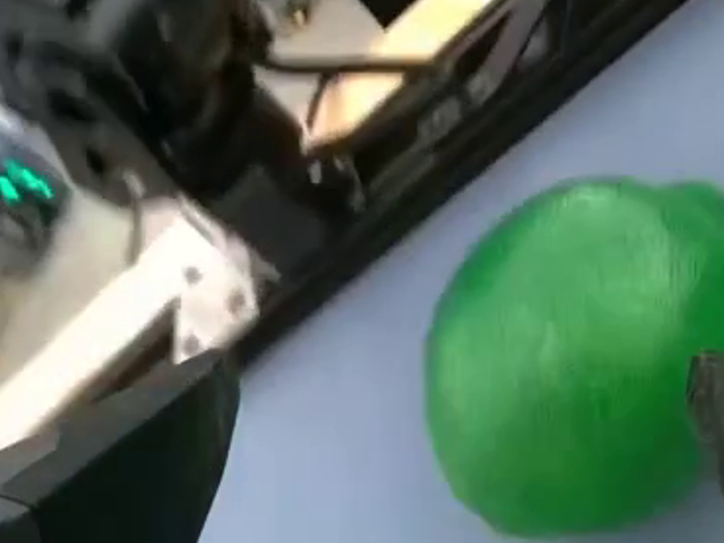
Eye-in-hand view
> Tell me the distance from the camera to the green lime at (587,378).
11.6 centimeters
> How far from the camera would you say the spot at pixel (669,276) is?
11.5 centimeters
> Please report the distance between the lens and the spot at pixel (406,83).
28.1 centimeters
